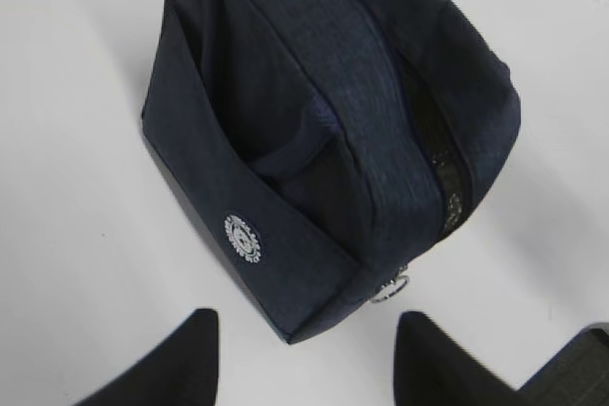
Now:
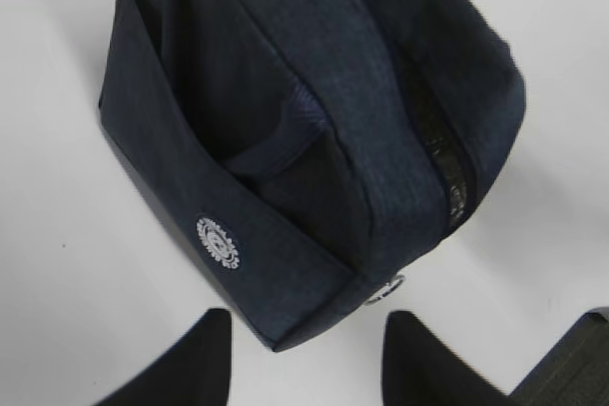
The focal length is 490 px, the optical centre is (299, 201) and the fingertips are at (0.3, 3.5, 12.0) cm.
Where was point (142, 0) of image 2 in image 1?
[185, 20]
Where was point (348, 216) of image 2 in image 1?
[354, 210]
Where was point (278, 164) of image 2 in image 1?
[296, 164]
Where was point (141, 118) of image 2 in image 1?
[179, 126]
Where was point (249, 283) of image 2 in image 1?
[268, 277]
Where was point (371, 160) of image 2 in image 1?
[375, 161]
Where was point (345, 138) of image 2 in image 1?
[353, 140]
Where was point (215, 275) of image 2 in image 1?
[237, 270]
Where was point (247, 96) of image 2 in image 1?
[272, 106]
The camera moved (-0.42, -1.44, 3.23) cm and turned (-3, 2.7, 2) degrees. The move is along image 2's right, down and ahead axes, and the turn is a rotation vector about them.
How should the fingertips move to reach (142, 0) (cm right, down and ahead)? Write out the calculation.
Match in image 1: (185, 20)
Lens distortion: small
Without the rotation = (185, 20) rotated by (3, -2.7, -2) degrees = (151, -8)
Parallax in x = 151 - 142 = 9 px, too small to triangulate
Depth by eye ~ 26.3 cm
Right of the camera ~ -8.3 cm
Down from the camera ~ -10.7 cm
From the fingertips = (right, down, depth) - fingertips = (-8.3, -10.7, 26.3) - (0.3, 3.5, 12.0) = (-8.6, -14.2, 14.3) cm
Between the fingers? no
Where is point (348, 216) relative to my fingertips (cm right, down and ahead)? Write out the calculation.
Match in image 1: (354, 210)
Lens distortion: small
Without the rotation = (354, 210) rotated by (3, -2.7, -2) degrees = (331, 183)
Parallax in y = 183 - 216 = -33 px
Pixels from centre = 183 - 201 = -18 px
Depth = (focal length * move down - pixels from centre * move ahead) / parallax = (490 * (-1.44) - (-18) * 3.23) / (-33) = (-705.6 - (-58.14)) / (-33) = -647.46 / (-33) = 19.6 cm
Right of the camera = (x - centre x) * depth / focal length = (348 - 299) * 19.6 / 490 = 2.0 cm
Down from the camera = (y - centre y) * depth / focal length = (216 - 201) * 19.6 / 490 = 0.6 cm
From the fingertips = (right, down, depth) - fingertips = (2.0, 0.6, 19.6) - (0.3, 3.5, 12.0) = (1.7, -2.9, 7.6) cm
Between the fingers? no
